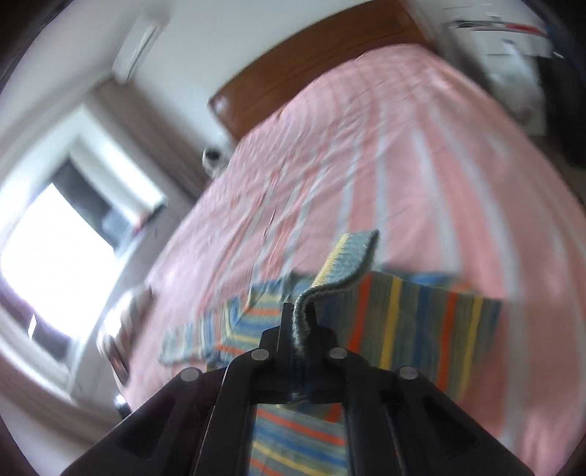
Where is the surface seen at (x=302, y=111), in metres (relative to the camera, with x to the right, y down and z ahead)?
(0.046, -0.868, 1.217)

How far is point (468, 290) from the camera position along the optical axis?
22.1 cm

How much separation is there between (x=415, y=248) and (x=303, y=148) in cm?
74.0

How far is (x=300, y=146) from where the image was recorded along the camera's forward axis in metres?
0.93

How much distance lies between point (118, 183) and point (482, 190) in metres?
3.19

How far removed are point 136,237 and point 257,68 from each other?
2.07 meters

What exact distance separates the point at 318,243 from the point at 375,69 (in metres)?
1.13

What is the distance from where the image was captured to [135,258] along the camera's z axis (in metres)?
1.80

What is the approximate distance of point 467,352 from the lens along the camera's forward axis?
0.532ft

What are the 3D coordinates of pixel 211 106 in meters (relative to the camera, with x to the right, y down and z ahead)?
(-0.759, -1.307, 1.631)

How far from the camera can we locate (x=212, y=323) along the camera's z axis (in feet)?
1.56

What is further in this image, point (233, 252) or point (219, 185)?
point (219, 185)

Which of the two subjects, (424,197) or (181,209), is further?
(181,209)

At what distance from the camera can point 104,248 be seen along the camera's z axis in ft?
7.02

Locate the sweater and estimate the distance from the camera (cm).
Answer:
(421,329), 19.5 cm

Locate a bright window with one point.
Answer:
[48,249]

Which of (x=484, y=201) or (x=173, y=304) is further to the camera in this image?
(x=173, y=304)

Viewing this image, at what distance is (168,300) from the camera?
0.68 meters

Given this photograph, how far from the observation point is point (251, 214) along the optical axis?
0.72 meters
